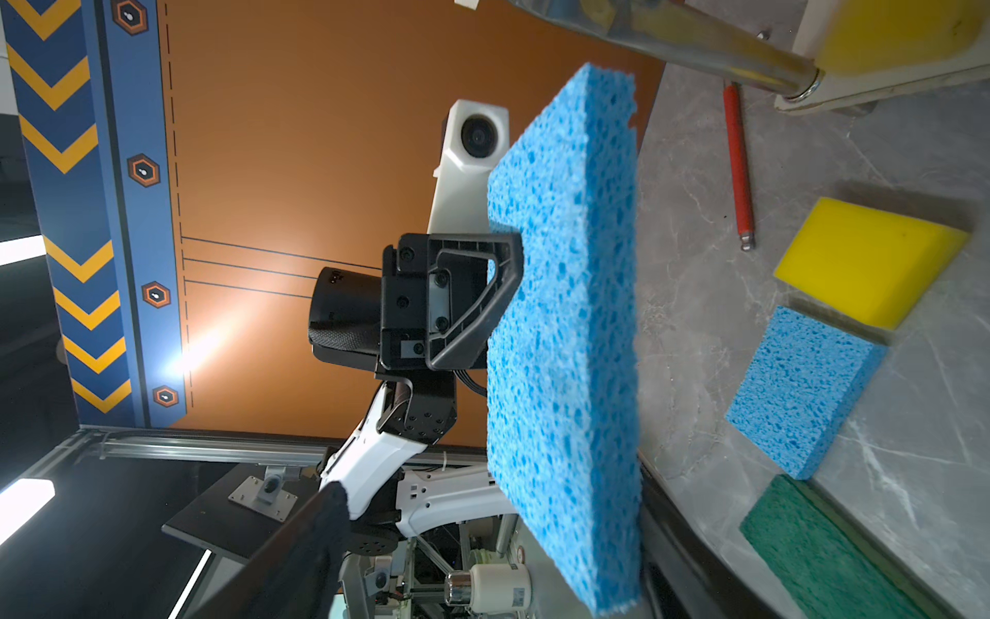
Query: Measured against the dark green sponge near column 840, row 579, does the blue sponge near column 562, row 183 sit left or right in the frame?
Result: Left
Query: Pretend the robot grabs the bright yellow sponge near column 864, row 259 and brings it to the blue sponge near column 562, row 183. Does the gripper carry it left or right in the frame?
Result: Left
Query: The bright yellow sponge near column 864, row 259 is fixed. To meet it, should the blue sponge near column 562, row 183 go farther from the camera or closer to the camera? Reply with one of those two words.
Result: Farther
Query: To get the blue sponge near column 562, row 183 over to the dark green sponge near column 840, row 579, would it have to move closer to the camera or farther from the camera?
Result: Farther
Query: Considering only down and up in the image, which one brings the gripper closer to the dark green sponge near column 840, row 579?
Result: Down
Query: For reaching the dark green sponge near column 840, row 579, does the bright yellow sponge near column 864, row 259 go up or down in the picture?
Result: Down
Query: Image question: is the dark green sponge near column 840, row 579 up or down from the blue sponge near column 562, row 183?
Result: Down
